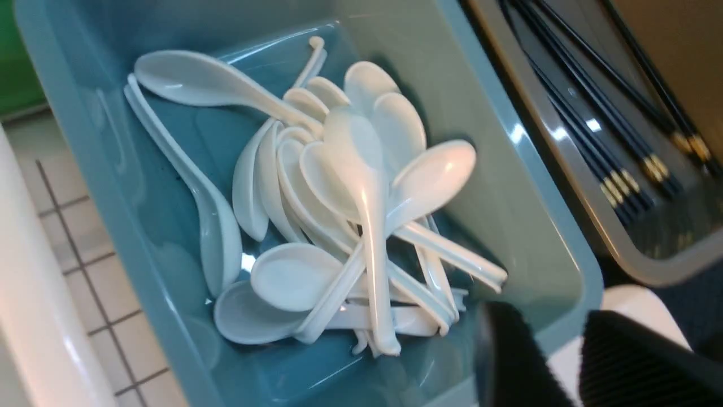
estimated depth of the surface at <481, 78> (cm) = 29.8
the surface at <518, 117> depth value (cm) = 29.7
camera range to the surface at <538, 201> (cm) = 29.1
